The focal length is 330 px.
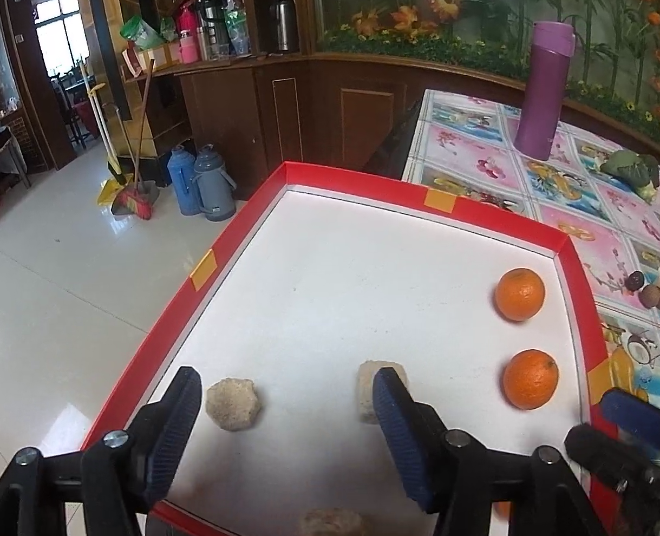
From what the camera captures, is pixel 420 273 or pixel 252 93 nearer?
pixel 420 273

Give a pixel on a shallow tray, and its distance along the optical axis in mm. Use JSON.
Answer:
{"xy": [248, 214], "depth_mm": 228}

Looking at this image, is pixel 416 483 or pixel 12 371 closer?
pixel 416 483

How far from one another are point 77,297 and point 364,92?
62.18 inches

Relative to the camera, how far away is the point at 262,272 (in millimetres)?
216

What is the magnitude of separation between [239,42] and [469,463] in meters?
1.684

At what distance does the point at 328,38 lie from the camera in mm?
1199

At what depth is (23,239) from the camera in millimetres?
1592

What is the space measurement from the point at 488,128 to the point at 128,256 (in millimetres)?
1560

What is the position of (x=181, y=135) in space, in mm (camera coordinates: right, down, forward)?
(-906, -853, 1836)

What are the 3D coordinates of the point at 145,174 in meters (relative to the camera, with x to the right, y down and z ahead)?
(-1.127, -0.604, 1.792)

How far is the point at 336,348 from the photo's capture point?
0.586 feet

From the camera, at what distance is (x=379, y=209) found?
0.902 feet

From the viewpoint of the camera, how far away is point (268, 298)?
0.659 ft

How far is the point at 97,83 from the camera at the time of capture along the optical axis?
1.458 meters

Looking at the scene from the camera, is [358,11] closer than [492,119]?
No

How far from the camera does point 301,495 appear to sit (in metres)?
0.122

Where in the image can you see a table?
(626,221)

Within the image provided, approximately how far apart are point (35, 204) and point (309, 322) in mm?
3025
